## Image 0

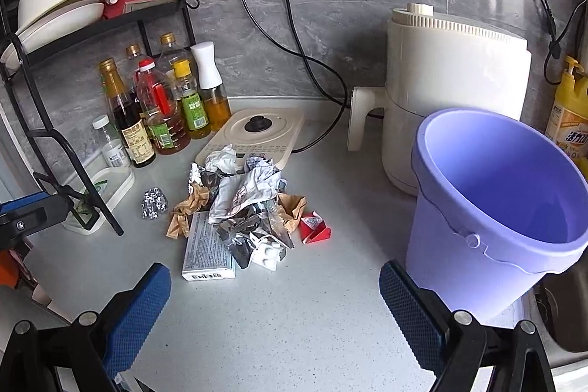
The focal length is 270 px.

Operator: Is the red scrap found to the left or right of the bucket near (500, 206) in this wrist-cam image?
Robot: left
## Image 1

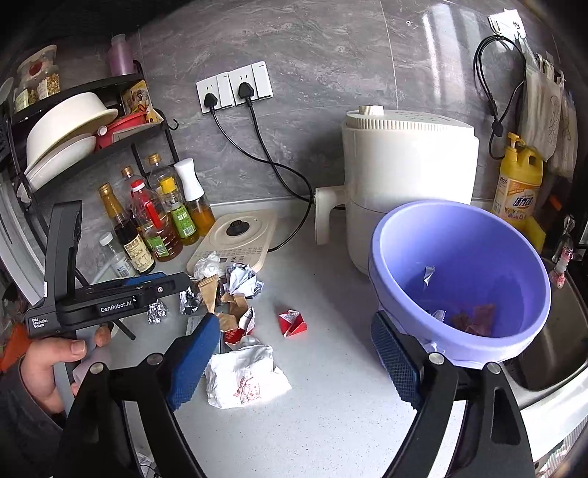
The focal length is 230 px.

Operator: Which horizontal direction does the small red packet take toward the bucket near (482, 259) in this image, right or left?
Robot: right
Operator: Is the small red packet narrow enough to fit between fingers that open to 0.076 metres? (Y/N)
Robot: Y
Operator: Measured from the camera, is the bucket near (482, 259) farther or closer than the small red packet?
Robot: closer
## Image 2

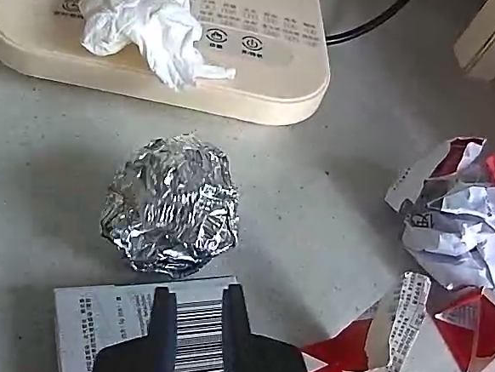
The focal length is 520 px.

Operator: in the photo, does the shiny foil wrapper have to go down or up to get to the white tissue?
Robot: up
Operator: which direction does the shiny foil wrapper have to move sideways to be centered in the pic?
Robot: right
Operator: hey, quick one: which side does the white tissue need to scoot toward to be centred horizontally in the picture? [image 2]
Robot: right
